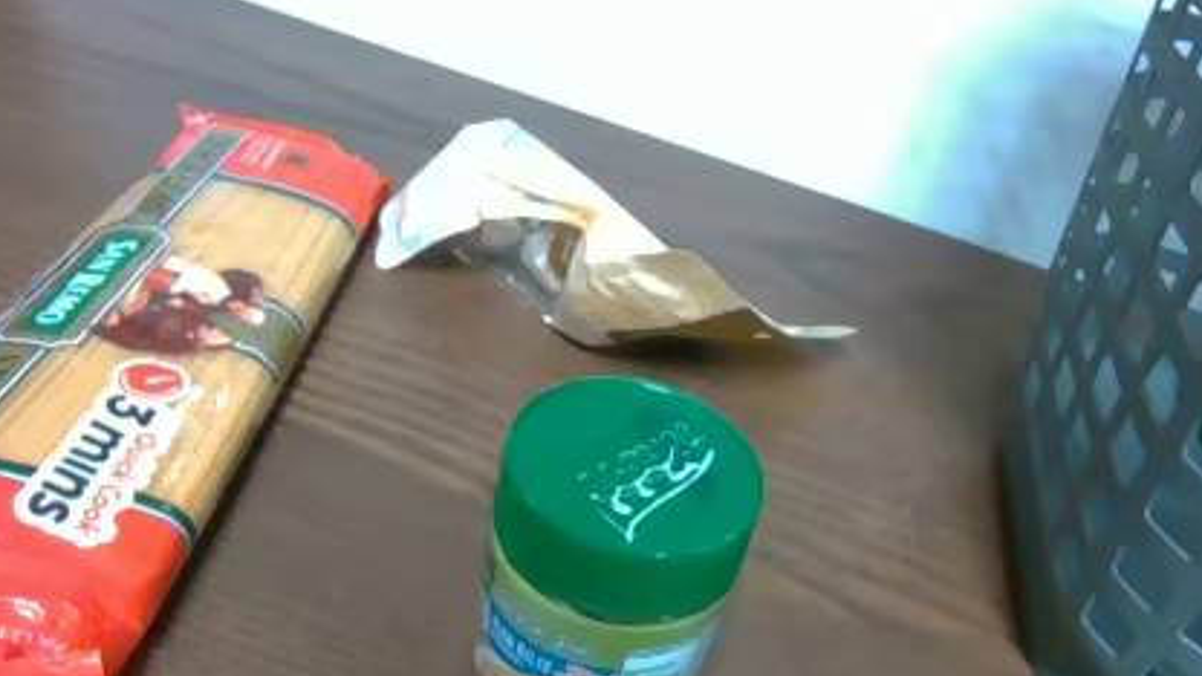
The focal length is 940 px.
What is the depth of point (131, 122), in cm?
44.8
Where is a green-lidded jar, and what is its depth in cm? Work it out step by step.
Position in the image: (631, 475)
Endpoints: (495, 523), (723, 599)
Apparent span = √((723 − 495)² + (599 − 523)²) = 240 px
Real span ≈ 5.8 cm
Distance from the camera = focal length × real span / apparent span = 940 × 5.8 / 240 = 22.7 cm
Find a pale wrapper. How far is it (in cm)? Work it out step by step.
Position in the image: (498, 200)
Endpoints: (411, 181), (827, 340)
Apparent span = √((827 − 411)² + (340 − 181)²) = 445 px
Real span ≈ 19.9 cm
Distance from the camera = focal length × real span / apparent span = 940 × 19.9 / 445 = 42.0 cm
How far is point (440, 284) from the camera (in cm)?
41.6
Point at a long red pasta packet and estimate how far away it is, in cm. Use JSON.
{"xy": [4, 527], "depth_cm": 23.3}
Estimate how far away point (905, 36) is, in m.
0.546
